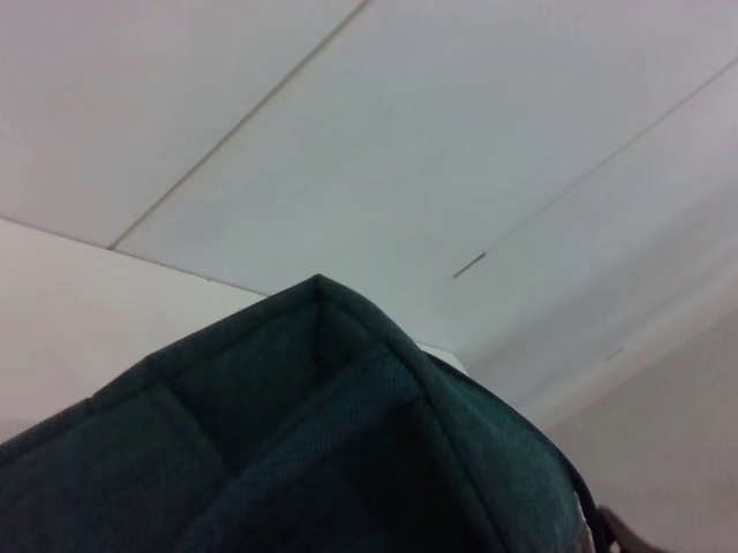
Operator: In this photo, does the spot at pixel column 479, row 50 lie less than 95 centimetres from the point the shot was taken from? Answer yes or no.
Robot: yes
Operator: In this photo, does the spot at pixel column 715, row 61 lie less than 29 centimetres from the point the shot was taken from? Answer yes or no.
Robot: no
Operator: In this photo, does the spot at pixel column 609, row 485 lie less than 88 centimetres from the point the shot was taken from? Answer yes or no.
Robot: no
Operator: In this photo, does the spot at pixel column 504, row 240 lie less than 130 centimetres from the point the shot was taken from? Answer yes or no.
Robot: yes
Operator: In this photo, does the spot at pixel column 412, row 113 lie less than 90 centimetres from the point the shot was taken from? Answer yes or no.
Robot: yes
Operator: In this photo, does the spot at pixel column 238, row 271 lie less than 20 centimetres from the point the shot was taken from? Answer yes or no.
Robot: no
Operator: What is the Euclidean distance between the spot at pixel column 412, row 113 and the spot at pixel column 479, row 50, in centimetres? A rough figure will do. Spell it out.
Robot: six centimetres
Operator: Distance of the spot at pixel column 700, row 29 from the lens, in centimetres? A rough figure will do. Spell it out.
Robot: fifty-seven centimetres
